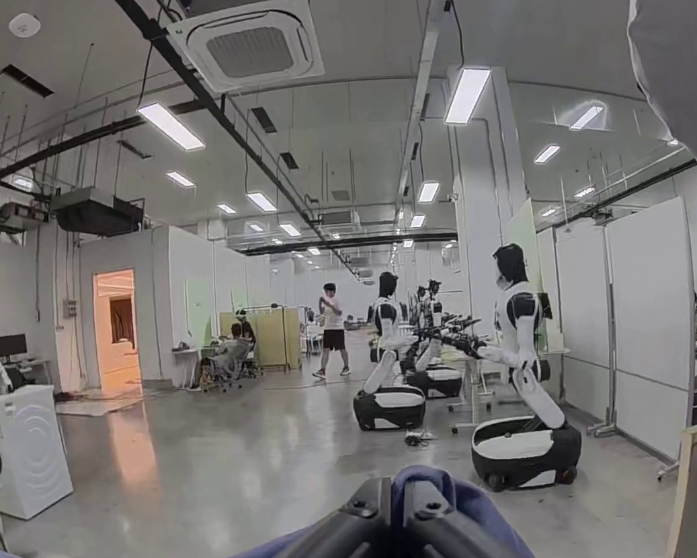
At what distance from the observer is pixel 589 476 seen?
1.951 metres

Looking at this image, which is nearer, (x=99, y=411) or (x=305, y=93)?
(x=99, y=411)

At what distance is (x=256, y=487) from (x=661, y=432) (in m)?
3.017

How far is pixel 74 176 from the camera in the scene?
20.917 ft

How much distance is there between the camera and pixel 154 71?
444.2 centimetres

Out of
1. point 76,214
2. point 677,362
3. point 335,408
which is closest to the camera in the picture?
point 677,362

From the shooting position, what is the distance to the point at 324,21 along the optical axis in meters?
4.712

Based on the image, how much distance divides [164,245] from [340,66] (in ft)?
14.887

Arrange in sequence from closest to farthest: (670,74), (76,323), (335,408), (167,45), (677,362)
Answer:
(670,74)
(677,362)
(167,45)
(335,408)
(76,323)

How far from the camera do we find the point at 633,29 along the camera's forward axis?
2.228 ft

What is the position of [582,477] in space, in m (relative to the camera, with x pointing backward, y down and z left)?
(-1.964, 1.290, -1.531)

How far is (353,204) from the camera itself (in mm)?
8685

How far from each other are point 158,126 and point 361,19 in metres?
3.049

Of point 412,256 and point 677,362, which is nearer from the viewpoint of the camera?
point 677,362

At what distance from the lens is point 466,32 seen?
4833 mm

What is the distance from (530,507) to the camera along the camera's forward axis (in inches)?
69.31

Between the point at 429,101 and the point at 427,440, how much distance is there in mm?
5865

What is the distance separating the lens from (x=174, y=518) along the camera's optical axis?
2.023 meters

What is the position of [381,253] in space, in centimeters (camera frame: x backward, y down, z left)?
(-792.4, -52.8, -67.5)

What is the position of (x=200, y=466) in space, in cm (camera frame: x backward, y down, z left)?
(-298.0, 161.3, 135.9)

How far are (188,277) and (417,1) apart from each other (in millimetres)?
6333

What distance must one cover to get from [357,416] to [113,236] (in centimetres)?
639.5

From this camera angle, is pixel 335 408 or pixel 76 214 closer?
pixel 335 408
